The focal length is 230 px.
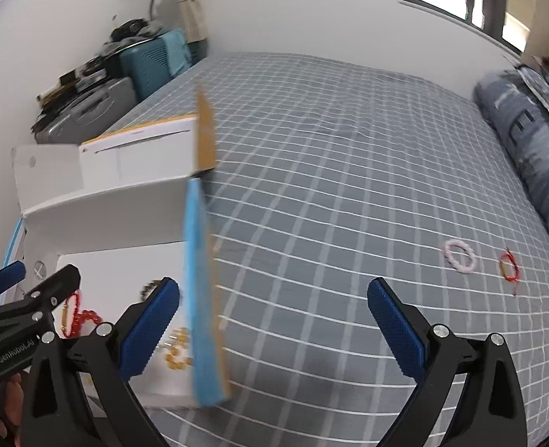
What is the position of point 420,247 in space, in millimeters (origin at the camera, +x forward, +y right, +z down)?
(332, 241, 42)

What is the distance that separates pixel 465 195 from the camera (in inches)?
16.57

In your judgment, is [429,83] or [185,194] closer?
[185,194]

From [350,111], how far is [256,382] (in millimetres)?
732

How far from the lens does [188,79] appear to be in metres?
0.835

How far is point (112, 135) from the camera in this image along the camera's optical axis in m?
0.411

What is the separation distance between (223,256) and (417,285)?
286mm

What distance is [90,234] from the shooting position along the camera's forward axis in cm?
28.6

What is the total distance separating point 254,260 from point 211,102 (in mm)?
624

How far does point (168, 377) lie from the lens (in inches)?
8.55

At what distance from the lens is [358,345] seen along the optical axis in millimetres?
245

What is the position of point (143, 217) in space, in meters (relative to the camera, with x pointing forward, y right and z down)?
(0.284, -0.178, -0.008)

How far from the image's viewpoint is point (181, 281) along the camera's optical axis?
298 millimetres

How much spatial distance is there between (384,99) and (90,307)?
1.016m

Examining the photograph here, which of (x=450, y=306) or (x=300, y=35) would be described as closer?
(x=450, y=306)

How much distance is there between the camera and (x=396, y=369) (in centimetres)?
21.8

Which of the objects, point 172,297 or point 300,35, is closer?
point 172,297

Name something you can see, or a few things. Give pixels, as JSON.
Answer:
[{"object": "pale pink bead bracelet", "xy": [459, 260]}]
